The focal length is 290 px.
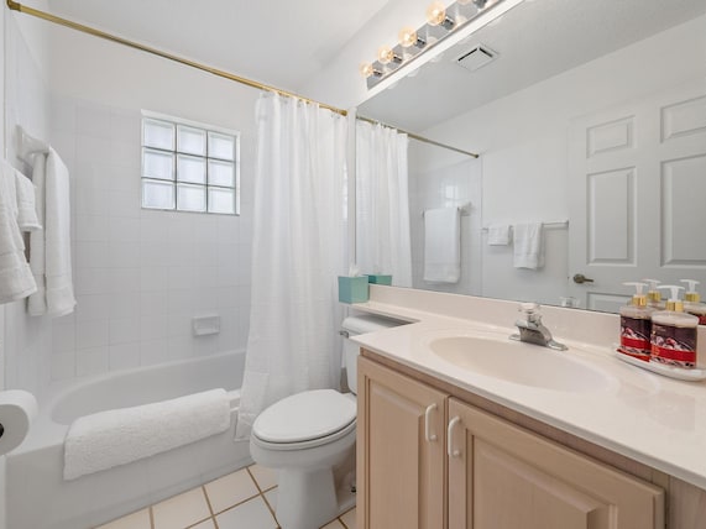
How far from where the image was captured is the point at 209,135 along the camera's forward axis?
219 centimetres

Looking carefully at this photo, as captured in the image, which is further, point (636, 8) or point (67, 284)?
point (67, 284)

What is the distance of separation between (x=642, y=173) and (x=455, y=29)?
0.94 metres

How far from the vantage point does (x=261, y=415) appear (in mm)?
1205

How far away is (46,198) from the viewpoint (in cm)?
129

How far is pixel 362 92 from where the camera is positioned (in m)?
1.74

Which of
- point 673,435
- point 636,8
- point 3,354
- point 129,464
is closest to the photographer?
point 673,435

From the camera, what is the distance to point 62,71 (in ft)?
5.46

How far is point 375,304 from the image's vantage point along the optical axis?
1540 mm

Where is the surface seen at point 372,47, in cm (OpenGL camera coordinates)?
(11, 125, -169)

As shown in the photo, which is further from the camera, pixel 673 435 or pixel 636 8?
pixel 636 8

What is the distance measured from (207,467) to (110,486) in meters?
0.38

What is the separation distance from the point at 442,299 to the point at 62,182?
6.29 feet

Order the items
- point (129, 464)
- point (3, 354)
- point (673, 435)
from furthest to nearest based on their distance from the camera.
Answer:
point (129, 464)
point (3, 354)
point (673, 435)

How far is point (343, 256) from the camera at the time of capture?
1.80 m

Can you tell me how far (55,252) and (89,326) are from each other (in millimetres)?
691

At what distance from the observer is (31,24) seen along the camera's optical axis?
4.43 feet

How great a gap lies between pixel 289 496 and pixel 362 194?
1.52m

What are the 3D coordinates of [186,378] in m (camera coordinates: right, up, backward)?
(-1.20, -0.81, -2.02)

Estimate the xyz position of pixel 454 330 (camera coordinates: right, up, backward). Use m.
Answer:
(0.35, -0.23, -1.04)

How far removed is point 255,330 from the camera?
1533 millimetres

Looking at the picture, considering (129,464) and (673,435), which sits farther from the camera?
(129,464)

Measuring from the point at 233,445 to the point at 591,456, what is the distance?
1529mm
